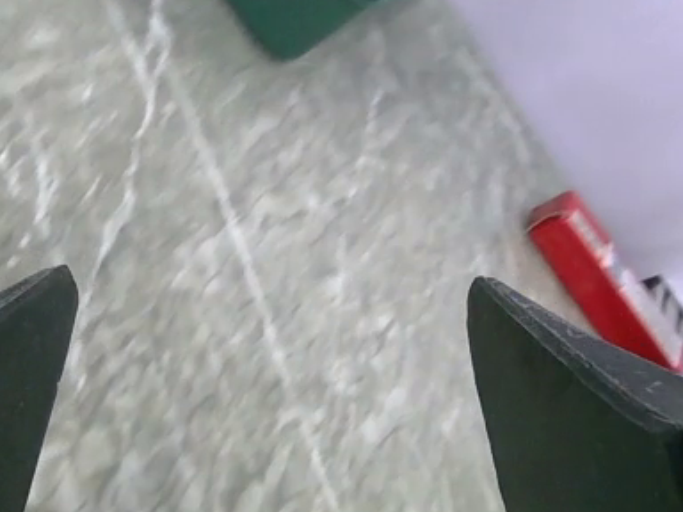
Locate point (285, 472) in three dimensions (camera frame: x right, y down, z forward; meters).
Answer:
(-0.028, 0.106, 0.351)

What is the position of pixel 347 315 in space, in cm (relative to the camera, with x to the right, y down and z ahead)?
(0.3, 3.5, 42.2)

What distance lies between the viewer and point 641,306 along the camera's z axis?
0.626 meters

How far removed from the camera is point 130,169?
34.7 cm

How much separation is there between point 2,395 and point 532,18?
0.689m

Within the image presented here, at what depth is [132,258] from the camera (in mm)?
330

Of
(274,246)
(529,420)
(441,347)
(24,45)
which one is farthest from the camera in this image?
(441,347)

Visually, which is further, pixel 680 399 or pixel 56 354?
pixel 56 354

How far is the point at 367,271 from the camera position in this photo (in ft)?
1.474

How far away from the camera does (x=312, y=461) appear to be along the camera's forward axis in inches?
14.36

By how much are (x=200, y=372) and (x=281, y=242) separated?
0.099m

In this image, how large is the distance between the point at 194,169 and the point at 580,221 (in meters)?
0.367

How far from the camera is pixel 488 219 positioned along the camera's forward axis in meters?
0.579

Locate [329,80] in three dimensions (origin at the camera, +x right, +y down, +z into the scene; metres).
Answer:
(-0.009, -0.127, 0.496)

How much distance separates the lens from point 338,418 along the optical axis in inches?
15.28

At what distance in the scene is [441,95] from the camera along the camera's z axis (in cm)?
60.5

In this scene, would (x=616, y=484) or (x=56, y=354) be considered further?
(x=56, y=354)

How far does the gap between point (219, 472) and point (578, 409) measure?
0.258 meters

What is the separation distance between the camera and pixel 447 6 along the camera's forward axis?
68.1 cm

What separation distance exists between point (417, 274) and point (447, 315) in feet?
0.120

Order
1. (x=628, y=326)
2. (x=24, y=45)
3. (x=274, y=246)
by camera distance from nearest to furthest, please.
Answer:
(x=24, y=45), (x=274, y=246), (x=628, y=326)

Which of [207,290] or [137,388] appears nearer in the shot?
[137,388]

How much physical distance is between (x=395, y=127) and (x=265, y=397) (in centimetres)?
25.9
